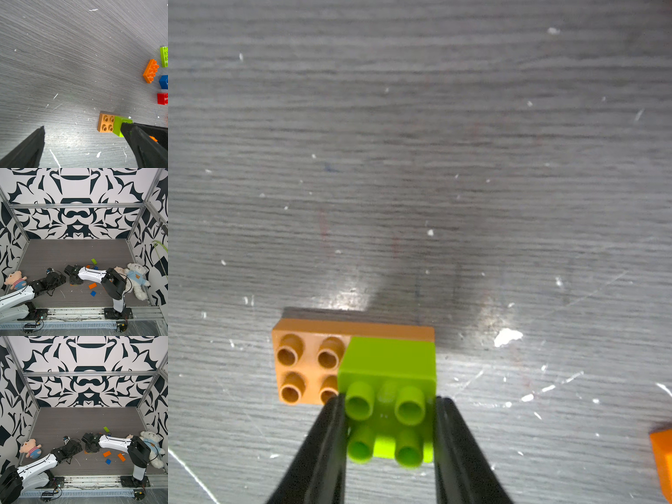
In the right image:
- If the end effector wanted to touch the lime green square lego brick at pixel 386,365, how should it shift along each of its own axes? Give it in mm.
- 5 millimetres left; 11 millimetres up; 7 millimetres forward
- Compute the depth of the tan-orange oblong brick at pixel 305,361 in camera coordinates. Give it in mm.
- Approximately 114 millimetres
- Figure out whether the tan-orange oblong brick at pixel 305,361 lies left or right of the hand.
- Left
